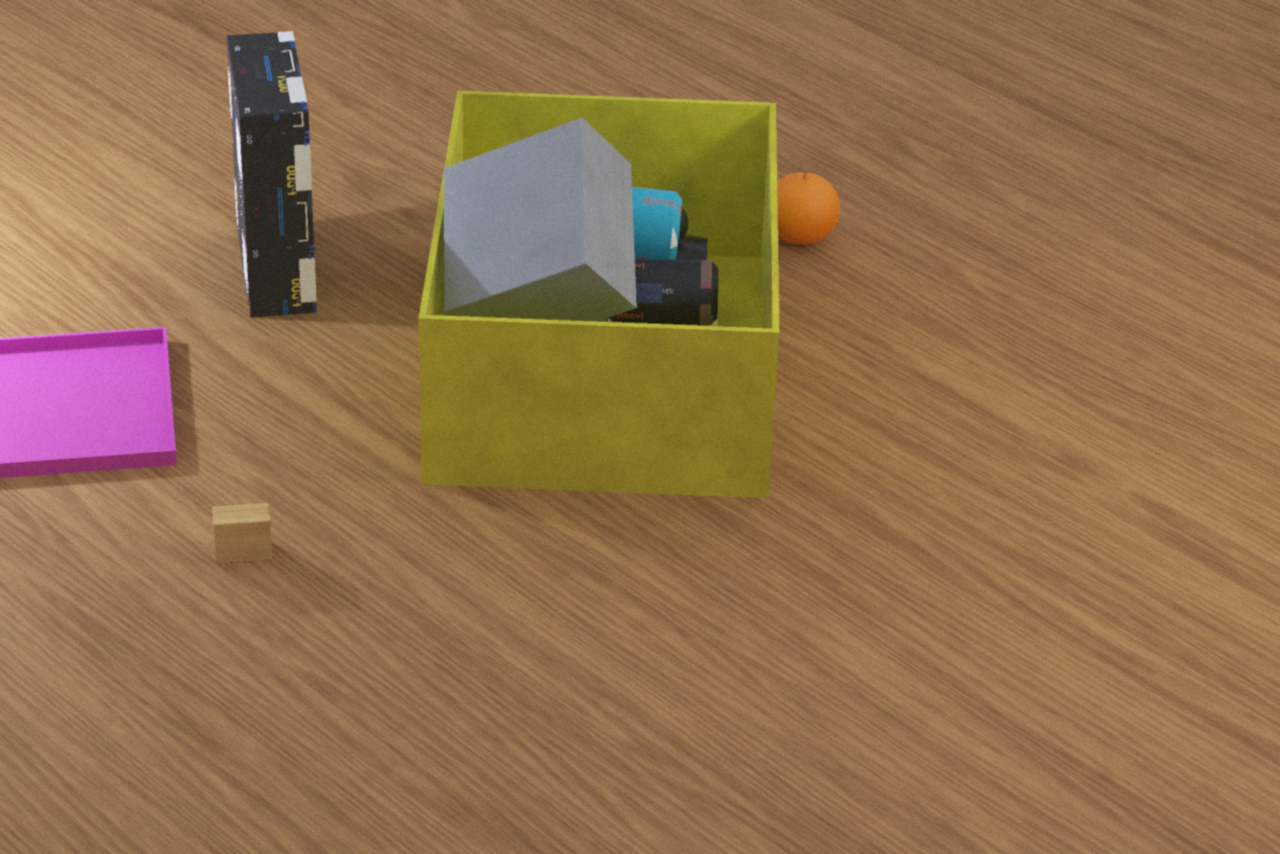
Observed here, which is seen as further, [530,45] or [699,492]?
[530,45]

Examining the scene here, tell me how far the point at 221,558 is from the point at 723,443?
1.425ft

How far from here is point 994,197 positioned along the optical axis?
301.8 cm

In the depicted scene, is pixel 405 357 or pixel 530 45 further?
pixel 530 45

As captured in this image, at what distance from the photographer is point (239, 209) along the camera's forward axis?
9.300 feet

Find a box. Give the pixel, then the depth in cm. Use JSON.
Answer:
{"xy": [272, 173], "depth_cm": 271.2}

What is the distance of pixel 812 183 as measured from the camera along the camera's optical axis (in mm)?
2899

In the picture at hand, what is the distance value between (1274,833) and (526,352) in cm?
72.7

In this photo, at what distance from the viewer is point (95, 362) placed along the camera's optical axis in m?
2.720

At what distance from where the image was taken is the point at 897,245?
2935 mm

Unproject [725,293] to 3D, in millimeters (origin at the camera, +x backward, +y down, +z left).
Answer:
(-2848, -127, -81)

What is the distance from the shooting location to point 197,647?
7.844 feet

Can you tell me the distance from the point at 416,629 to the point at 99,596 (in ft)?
0.863

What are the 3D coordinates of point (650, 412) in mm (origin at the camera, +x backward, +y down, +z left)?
(-2533, -12, -9)

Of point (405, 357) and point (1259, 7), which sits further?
point (1259, 7)

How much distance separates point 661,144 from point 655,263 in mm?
249

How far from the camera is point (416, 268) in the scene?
2875 mm

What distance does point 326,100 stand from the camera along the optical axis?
10.328 ft
